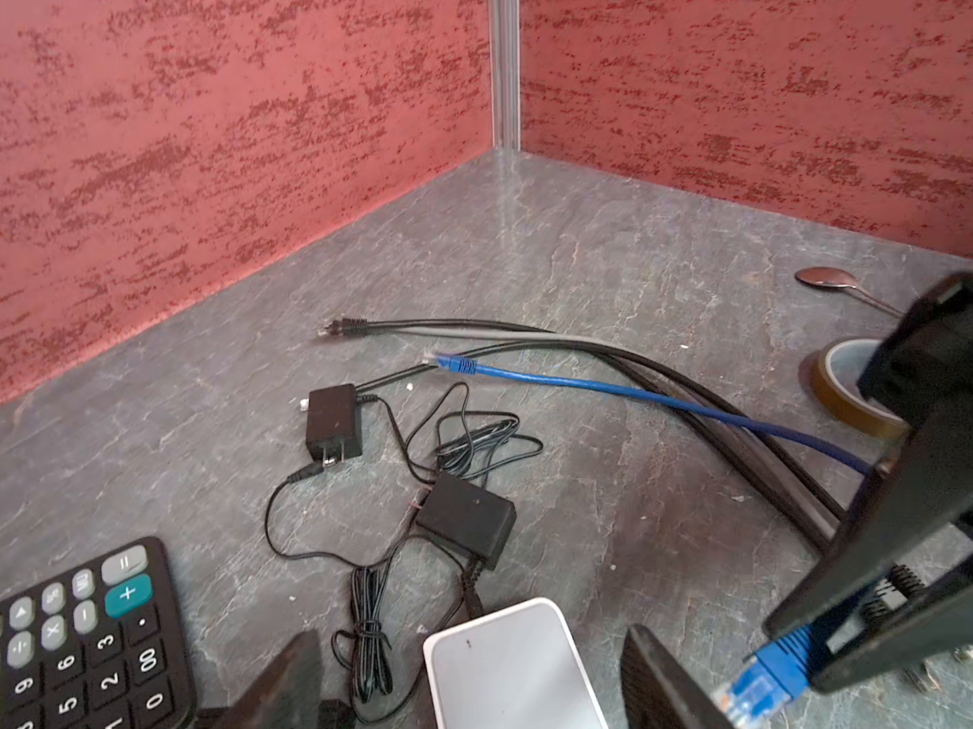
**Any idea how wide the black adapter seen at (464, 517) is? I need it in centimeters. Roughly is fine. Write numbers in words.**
Five centimetres

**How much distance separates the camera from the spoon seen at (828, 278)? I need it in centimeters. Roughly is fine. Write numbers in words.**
Forty-one centimetres

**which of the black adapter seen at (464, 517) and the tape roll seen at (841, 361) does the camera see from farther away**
The tape roll

